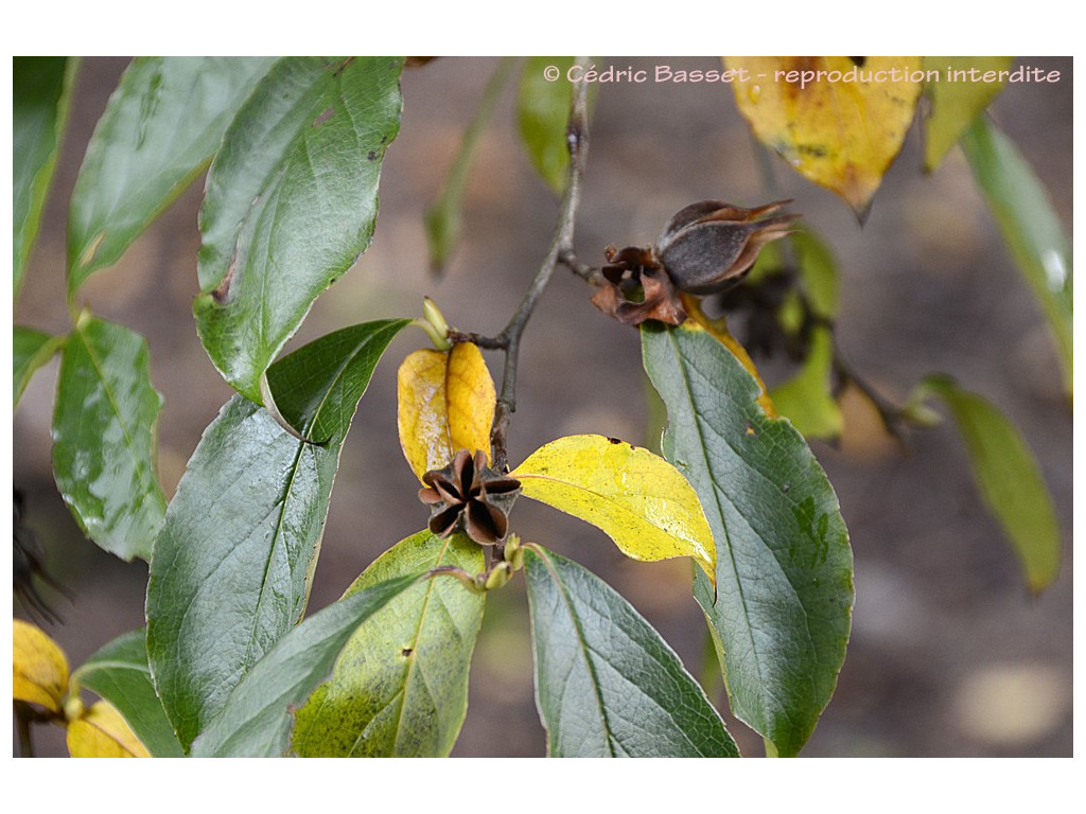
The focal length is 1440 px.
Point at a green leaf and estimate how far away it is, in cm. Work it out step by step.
Position in the image: (758, 538)
Endpoints: (699, 330), (807, 737)
Size in the image = √((807 − 699)² + (737 − 330)²) = 421 px
True size ≈ 5.7 cm
Depth = focal length × true size / size in the image = 1440 × 5.7 / 421 = 19.5 cm
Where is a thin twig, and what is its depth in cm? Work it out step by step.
Position in the image: (544, 269)
Endpoints: (495, 467), (587, 60)
Size in the image = √((587 − 495)² + (467 − 60)²) = 417 px
True size ≈ 6.1 cm
Depth = focal length × true size / size in the image = 1440 × 6.1 / 417 = 21.1 cm
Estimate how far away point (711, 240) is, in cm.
20.2
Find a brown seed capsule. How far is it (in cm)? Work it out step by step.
Position in the image: (687, 260)
Endpoints: (598, 307), (787, 200)
Size in the image = √((787 − 598)² + (307 − 200)²) = 217 px
True size ≈ 3.0 cm
Depth = focal length × true size / size in the image = 1440 × 3.0 / 217 = 19.9 cm
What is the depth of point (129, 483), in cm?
21.1
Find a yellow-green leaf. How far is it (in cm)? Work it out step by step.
Position in the image: (1005, 478)
Endpoints: (945, 375), (1055, 576)
Size in the image = √((1055 − 945)² + (576 − 375)²) = 229 px
True size ≈ 4.5 cm
Depth = focal length × true size / size in the image = 1440 × 4.5 / 229 = 28.3 cm
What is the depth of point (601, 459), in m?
0.185
